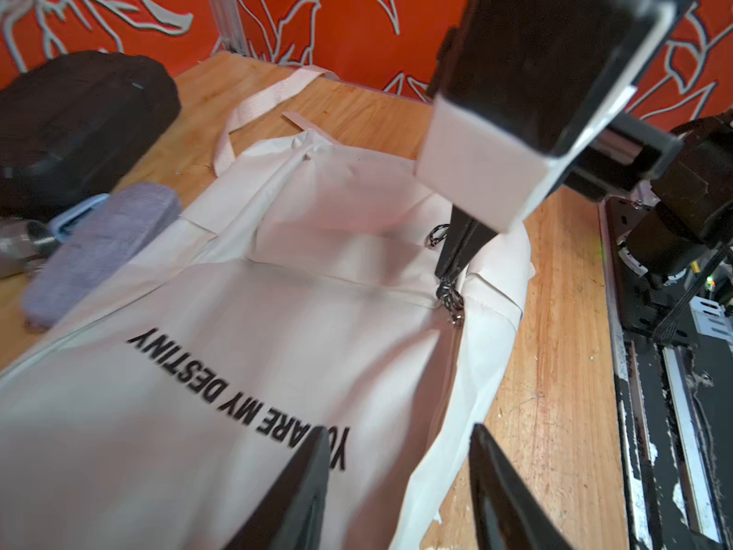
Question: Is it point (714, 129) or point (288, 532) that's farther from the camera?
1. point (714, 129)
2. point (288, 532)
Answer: 1

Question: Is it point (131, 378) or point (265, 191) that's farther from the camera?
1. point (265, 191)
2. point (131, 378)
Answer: 1

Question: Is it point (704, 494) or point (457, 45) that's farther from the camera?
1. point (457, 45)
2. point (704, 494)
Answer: 2

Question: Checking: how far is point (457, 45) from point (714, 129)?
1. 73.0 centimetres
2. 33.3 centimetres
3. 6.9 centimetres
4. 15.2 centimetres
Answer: 2

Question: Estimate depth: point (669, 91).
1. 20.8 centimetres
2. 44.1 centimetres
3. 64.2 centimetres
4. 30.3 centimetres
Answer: 2

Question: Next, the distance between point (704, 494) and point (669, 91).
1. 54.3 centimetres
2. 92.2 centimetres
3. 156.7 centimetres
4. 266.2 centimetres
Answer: 1

